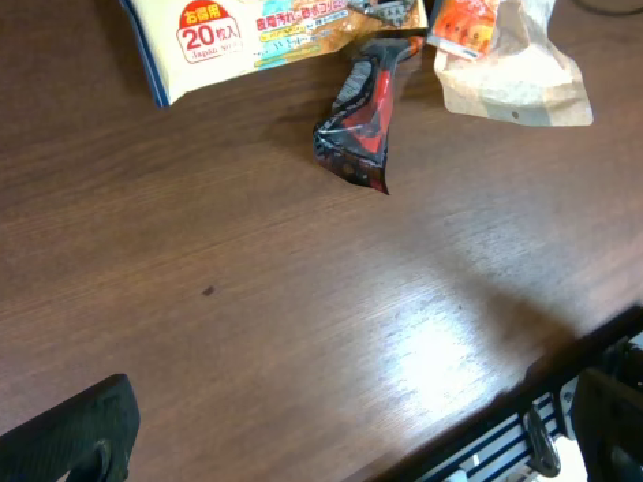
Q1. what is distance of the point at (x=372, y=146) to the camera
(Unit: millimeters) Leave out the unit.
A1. 338

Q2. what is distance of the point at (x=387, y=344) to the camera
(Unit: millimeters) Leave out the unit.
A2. 391

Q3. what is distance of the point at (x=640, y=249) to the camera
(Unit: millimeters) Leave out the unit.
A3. 507

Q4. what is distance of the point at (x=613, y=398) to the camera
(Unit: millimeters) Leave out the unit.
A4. 77

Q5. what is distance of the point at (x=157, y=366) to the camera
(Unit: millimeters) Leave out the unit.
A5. 325

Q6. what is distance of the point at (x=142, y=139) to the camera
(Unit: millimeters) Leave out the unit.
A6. 308

